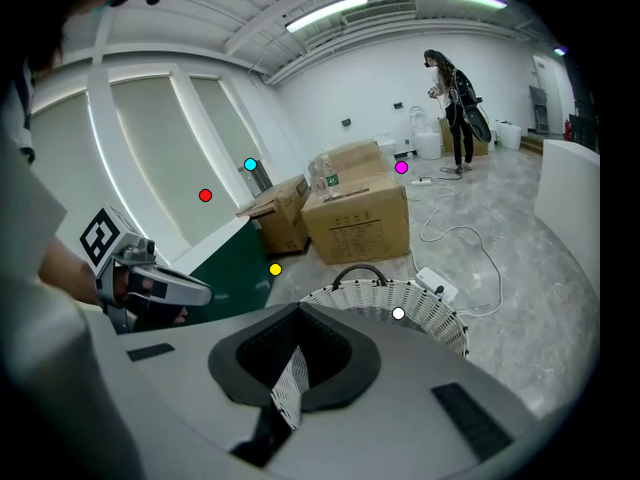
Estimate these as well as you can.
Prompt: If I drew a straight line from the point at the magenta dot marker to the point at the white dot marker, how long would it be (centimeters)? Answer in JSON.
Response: {"answer_cm": 248}

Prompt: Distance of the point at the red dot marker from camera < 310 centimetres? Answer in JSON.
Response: {"answer": true}

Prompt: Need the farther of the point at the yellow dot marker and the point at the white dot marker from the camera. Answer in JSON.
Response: {"answer": "point at the yellow dot marker"}

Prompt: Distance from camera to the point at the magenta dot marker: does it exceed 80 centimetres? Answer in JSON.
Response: {"answer": true}

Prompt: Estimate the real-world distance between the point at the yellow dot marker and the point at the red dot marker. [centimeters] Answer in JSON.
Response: {"answer_cm": 106}

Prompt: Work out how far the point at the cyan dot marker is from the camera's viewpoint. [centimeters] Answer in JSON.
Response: {"answer_cm": 207}

